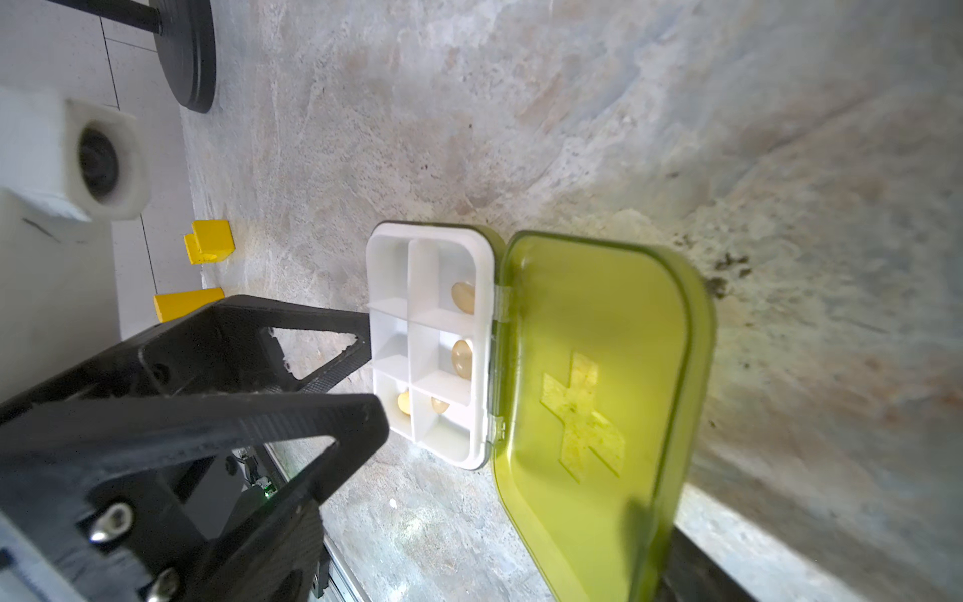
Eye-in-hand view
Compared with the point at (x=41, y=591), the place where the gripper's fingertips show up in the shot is higher.
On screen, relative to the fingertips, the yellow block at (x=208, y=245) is higher.
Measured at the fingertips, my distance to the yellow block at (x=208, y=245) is 36.8 centimetres.
